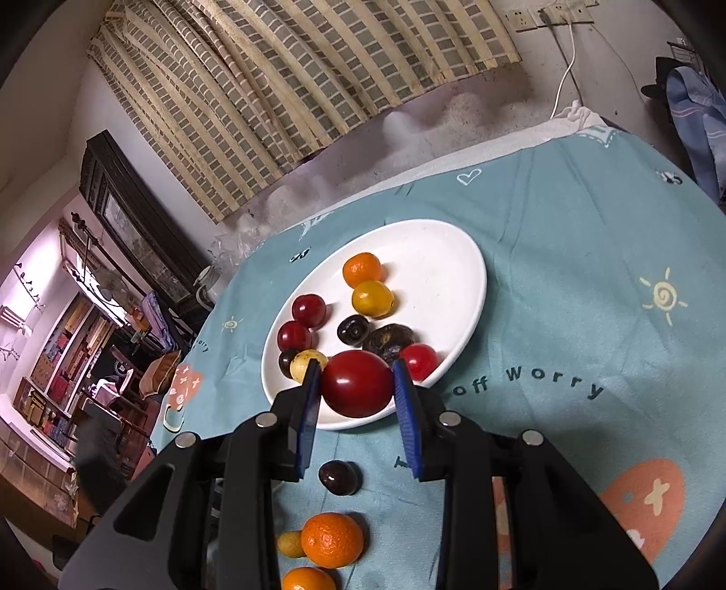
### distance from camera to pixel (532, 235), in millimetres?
Its depth is about 233 mm.

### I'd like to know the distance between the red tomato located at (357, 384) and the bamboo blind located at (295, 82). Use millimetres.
That's roughly 904 mm.

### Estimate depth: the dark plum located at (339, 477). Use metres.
Somewhere near 0.172 m.

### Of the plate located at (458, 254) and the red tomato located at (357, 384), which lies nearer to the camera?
That would be the red tomato.

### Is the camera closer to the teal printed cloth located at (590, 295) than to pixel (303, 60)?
yes

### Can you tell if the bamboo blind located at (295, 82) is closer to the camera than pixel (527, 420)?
no

